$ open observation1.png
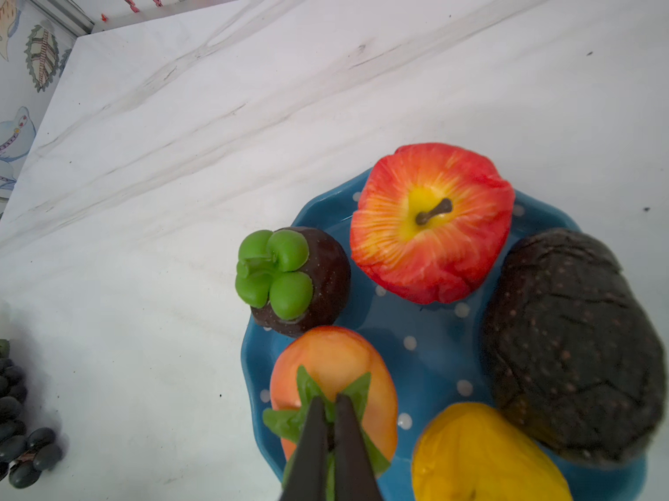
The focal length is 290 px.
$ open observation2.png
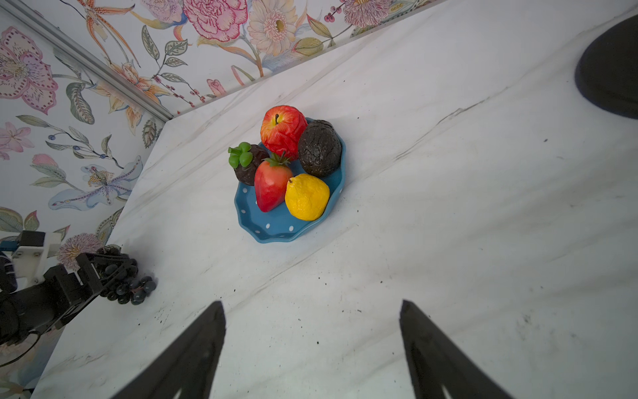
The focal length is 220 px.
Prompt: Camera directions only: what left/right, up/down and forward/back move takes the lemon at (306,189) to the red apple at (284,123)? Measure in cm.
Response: left: 3.2 centimeters, up: 8.5 centimeters, forward: 4.2 centimeters

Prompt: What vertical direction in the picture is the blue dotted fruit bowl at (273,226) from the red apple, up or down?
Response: down

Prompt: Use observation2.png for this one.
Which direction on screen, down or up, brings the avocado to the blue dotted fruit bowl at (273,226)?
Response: down

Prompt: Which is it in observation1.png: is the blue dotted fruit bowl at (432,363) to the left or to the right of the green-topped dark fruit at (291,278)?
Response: right

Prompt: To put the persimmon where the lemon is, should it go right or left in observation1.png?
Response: right

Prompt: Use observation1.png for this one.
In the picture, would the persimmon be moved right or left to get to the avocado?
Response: right

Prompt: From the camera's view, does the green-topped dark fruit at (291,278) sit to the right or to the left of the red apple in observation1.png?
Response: left

